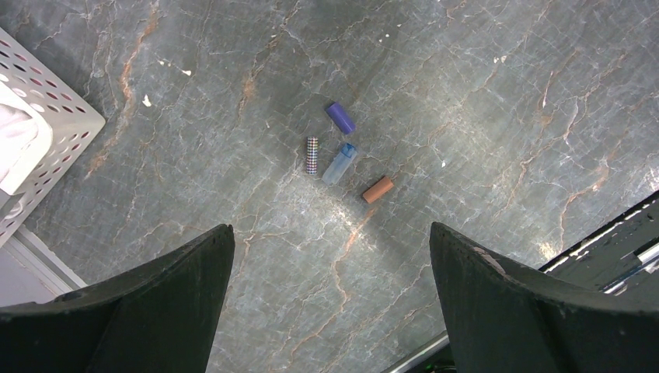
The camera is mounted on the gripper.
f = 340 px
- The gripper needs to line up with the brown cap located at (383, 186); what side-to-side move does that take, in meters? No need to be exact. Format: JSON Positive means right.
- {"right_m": 0.05}
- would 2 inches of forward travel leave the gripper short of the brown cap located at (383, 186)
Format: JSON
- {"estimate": true}
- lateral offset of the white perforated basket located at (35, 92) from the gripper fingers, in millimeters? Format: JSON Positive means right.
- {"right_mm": -227}
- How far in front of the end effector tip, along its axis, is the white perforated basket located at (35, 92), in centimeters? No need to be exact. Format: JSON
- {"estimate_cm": 14}
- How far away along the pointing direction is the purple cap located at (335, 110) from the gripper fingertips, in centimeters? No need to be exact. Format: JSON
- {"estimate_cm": 17}
